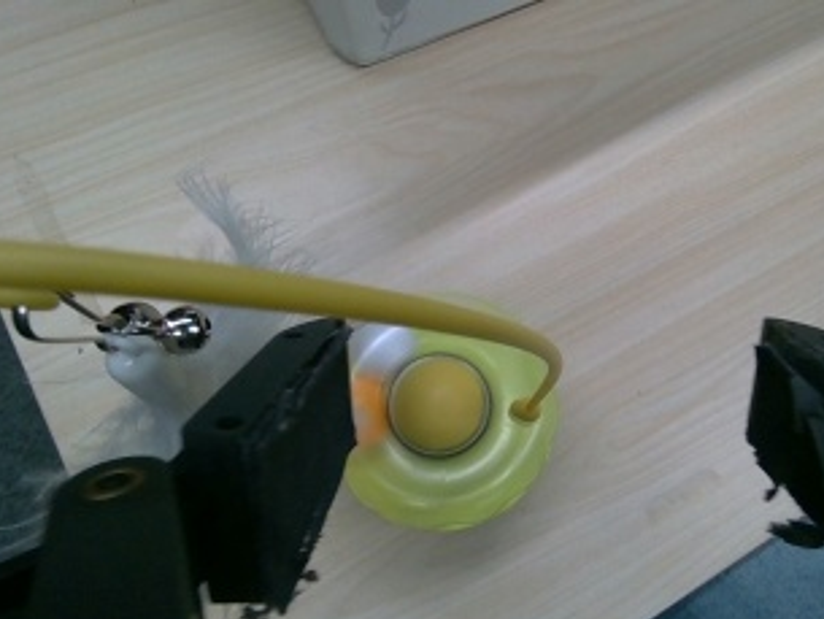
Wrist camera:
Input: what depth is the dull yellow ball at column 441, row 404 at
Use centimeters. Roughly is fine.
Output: 21 centimeters
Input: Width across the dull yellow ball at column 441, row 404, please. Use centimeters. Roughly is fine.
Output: 4 centimeters
